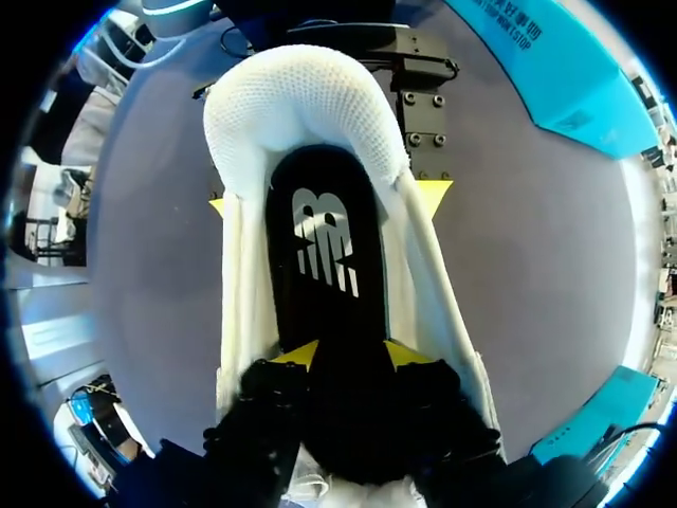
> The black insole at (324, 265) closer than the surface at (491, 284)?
yes
